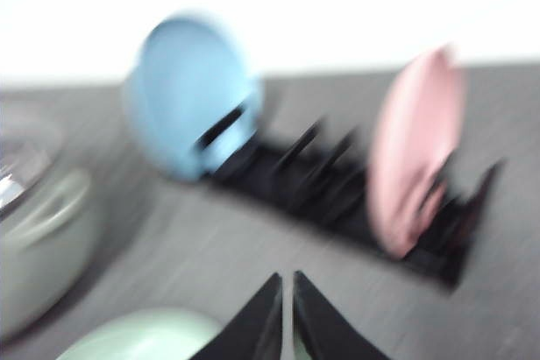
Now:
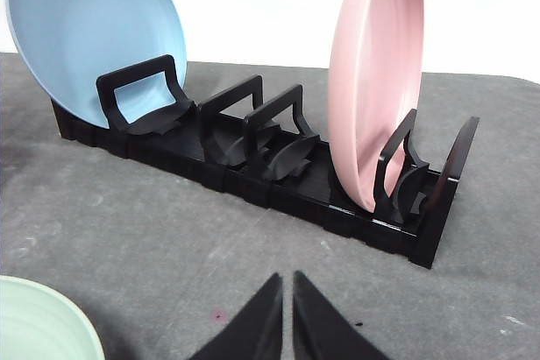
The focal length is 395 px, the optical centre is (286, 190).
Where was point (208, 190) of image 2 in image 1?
[281, 224]
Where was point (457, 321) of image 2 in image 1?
[471, 334]
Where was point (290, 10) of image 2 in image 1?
[337, 27]
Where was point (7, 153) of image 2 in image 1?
[132, 199]
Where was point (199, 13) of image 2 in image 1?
[256, 39]
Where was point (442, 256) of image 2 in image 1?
[465, 278]
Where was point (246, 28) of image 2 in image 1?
[298, 47]
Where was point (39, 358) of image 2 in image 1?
out of view
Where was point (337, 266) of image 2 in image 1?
[383, 290]
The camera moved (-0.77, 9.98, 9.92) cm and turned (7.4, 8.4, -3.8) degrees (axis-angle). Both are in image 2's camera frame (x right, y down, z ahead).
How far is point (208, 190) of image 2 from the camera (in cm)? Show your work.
Same point in image 1: (281, 224)
Lens distortion: small
Without the rotation = (281, 224) rotated by (-7.4, -8.4, 3.8) degrees = (218, 275)
Shift in y = 275 - 190 = 85 px
Pixels from centre = 275 - 190 = 85 px
Depth = (focal length * move down - pixels from centre * move ahead) / shift = (395 * 9.98 - 85 * 9.92) / 85 = (3942.1 - 843.2) / 85 = 3098.9 / 85 = 36.5 cm
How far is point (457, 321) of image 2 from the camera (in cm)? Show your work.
Same point in image 1: (471, 334)
Lens distortion: small
Without the rotation = (471, 334) rotated by (-7.4, -8.4, 3.8) degrees = (401, 395)
Shift in y = 395 - 321 = 74 px
Pixels from centre = 395 - 190 = 205 px
Depth = (focal length * move down - pixels from centre * move ahead) / shift = (395 * 9.98 - 205 * 9.92) / 74 = (3942.1 - 2033.6) / 74 = 1908.5 / 74 = 25.8 cm
